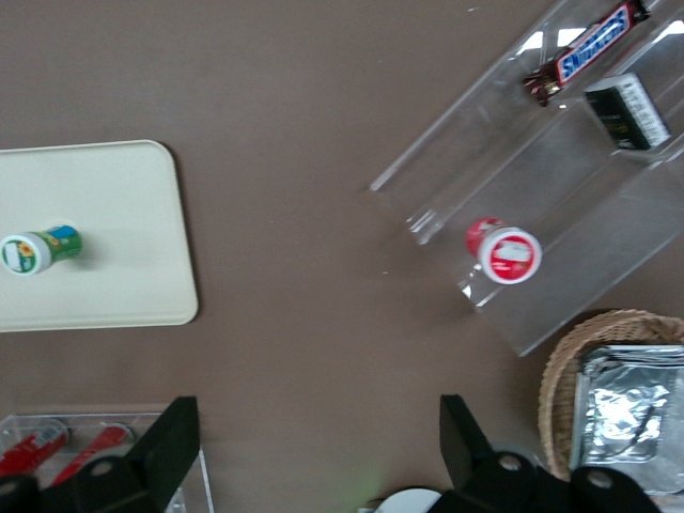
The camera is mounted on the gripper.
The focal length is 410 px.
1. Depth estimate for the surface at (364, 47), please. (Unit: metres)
0.509 metres.
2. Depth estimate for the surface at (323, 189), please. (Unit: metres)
0.558 metres.
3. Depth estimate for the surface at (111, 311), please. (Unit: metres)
0.617 metres.
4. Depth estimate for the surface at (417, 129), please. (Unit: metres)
0.532 metres.
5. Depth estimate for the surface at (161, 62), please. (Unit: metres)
0.523 metres.
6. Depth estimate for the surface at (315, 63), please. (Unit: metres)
0.516 metres.
